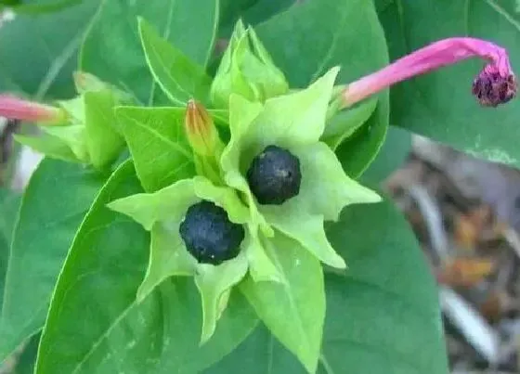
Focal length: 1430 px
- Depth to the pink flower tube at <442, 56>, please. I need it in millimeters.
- about 175 mm
